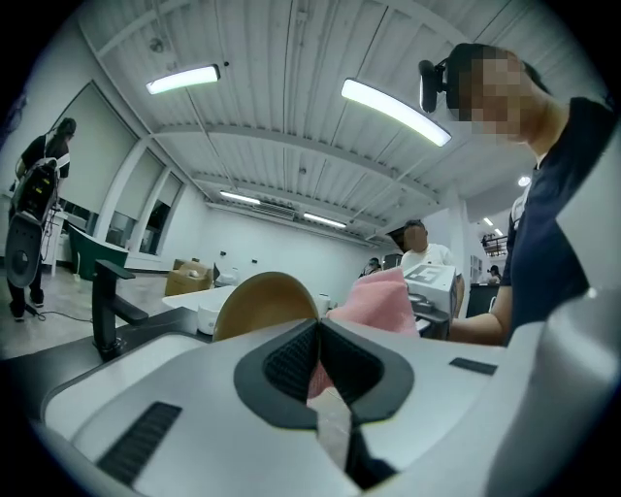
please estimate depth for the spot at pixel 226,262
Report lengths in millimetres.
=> About 4238 mm from the camera.
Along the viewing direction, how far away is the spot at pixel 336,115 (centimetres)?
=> Its depth is about 140 cm.
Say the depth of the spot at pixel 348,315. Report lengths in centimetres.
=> The spot at pixel 348,315 sits about 13 cm away.
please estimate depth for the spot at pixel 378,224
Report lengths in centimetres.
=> Looks like 371 cm.
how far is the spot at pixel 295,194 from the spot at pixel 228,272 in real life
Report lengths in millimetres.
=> About 3114 mm, straight-line.
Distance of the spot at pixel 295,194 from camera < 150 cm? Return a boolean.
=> False
